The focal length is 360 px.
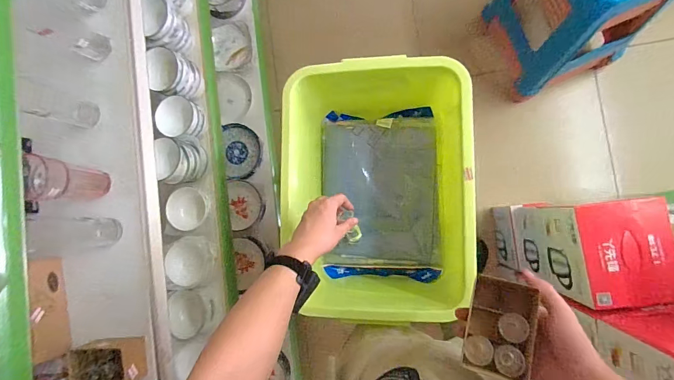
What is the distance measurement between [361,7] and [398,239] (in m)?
1.279

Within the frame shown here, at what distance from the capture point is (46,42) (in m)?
0.645

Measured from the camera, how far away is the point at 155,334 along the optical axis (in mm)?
694

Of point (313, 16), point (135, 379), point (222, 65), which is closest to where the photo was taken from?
point (135, 379)

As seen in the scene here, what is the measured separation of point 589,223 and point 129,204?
1.007 metres

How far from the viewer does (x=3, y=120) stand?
472 millimetres

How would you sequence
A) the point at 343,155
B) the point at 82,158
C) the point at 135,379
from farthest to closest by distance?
the point at 343,155, the point at 82,158, the point at 135,379

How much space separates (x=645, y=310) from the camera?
691 millimetres

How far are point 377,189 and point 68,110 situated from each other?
27.07 inches

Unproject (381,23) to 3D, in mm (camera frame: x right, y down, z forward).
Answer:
(211, -789, 1720)

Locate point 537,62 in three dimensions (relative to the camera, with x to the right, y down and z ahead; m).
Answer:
(0.635, -0.403, 1.155)

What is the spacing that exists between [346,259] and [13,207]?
0.664m

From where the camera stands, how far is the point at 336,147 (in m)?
0.943

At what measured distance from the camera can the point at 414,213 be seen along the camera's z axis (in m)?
0.919

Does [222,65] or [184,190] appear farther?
[222,65]

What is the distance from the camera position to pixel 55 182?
0.617 m

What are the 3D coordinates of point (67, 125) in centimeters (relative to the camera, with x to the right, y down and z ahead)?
(-53.9, -12.9, 72.7)

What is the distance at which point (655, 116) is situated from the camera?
6.712 ft

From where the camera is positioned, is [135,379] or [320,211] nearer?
[320,211]

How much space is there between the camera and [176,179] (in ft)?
2.938

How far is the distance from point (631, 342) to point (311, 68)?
0.741m

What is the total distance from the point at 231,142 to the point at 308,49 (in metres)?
0.694

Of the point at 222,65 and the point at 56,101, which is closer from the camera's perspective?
the point at 56,101
